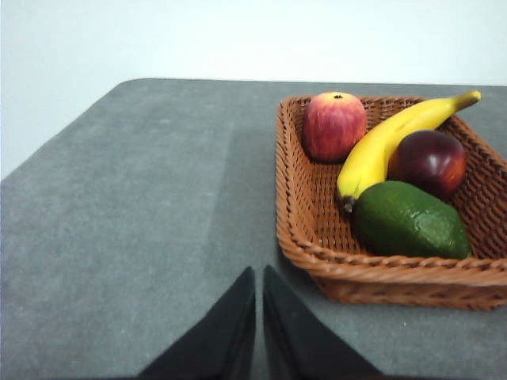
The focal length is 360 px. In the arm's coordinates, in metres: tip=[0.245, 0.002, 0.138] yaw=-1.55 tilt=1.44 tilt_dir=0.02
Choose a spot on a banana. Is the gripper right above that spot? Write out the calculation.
Banana: pixel (388, 142)
Going straight down, the gripper lands: below the picture
Gap right in the picture ~ 0.129 m
Gap up in the picture ~ 0.243 m
Picture right, in the arm's axes = (cos(yaw), sin(yaw)) = (cos(-1.55), sin(-1.55)) = (0.021, -1.000)
Picture up, in the arm's axes = (-sin(yaw), cos(yaw)) = (1.000, 0.021)
Move = gap right * picture right + gap up * picture up = 0.129 * (0.021, -1.000) + 0.243 * (1.000, 0.021) = (0.246, -0.124) m
Goal = tip + move = (0.245, 0.002) + (0.246, -0.124) = (0.491, -0.122) m
Length of the move = sqrt(0.246**2 + (-0.124)**2) = 0.275 m
Lined up (within 0.02 m)? 0.275 >= 0.02, so no
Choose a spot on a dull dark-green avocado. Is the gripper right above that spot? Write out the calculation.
Dull dark-green avocado: pixel (409, 221)
Going straight down, the gripper lands: below the picture
Gap right in the picture ~ 0.105 m
Gap up in the picture ~ 0.119 m
Picture right, in the arm's axes = (cos(yaw), sin(yaw)) = (cos(-1.55), sin(-1.55)) = (0.021, -1.000)
Picture up, in the arm's axes = (-sin(yaw), cos(yaw)) = (1.000, 0.021)
Move = gap right * picture right + gap up * picture up = 0.105 * (0.021, -1.000) + 0.119 * (1.000, 0.021) = (0.121, -0.103) m
Goal = tip + move = (0.245, 0.002) + (0.121, -0.103) = (0.366, -0.101) m
Length of the move = sqrt(0.121**2 + (-0.103)**2) = 0.159 m
Lined up (within 0.02 m)? 0.159 >= 0.02, so no
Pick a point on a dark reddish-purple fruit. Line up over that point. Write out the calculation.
Dark reddish-purple fruit: pixel (429, 162)
Going straight down, the gripper lands: below the picture
Gap right in the picture ~ 0.148 m
Gap up in the picture ~ 0.193 m
Picture right, in the arm's axes = (cos(yaw), sin(yaw)) = (cos(-1.55), sin(-1.55)) = (0.021, -1.000)
Picture up, in the arm's axes = (-sin(yaw), cos(yaw)) = (1.000, 0.021)
Move = gap right * picture right + gap up * picture up = 0.148 * (0.021, -1.000) + 0.193 * (1.000, 0.021) = (0.196, -0.144) m
Goal = tip + move = (0.245, 0.002) + (0.196, -0.144) = (0.441, -0.142) m
Length of the move = sqrt(0.196**2 + (-0.144)**2) = 0.243 m
Lined up before moving (within 0.02 m)? 0.243 >= 0.02, so no
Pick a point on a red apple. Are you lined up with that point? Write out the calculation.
Red apple: pixel (333, 126)
Going straight down, the gripper lands: below the picture
Gap right in the picture ~ 0.078 m
Gap up in the picture ~ 0.267 m
Picture right, in the arm's axes = (cos(yaw), sin(yaw)) = (cos(-1.55), sin(-1.55)) = (0.021, -1.000)
Picture up, in the arm's axes = (-sin(yaw), cos(yaw)) = (1.000, 0.021)
Move = gap right * picture right + gap up * picture up = 0.078 * (0.021, -1.000) + 0.267 * (1.000, 0.021) = (0.269, -0.072) m
Goal = tip + move = (0.245, 0.002) + (0.269, -0.072) = (0.514, -0.070) m
Length of the move = sqrt(0.269**2 + (-0.072)**2) = 0.278 m
Lined up (within 0.02 m)? 0.278 >= 0.02, so no
